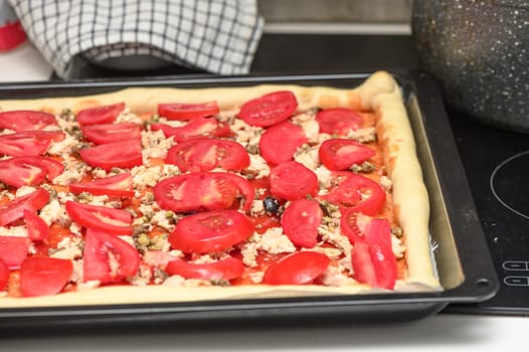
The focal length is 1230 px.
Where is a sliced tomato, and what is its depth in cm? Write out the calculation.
Position in the image: (202, 191)
Edge pixels: (154, 194), (253, 190)
Size in pixels = √((253 - 154)² + (194 - 190)²) = 99 px
Physical size ≈ 7.3 cm
Distance = focal length · physical size / size in pixels = 1230 · 7.3 / 99 = 90.7 cm
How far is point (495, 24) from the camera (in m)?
0.942
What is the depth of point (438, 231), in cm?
87.1
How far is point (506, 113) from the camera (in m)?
0.991
